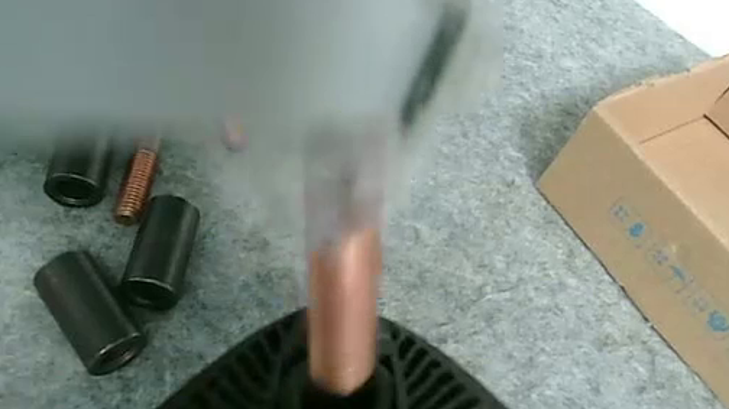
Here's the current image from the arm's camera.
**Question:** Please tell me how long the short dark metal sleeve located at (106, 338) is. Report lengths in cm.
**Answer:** 3.7 centimeters

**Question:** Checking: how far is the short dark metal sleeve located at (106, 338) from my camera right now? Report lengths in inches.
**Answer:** 7.2 inches

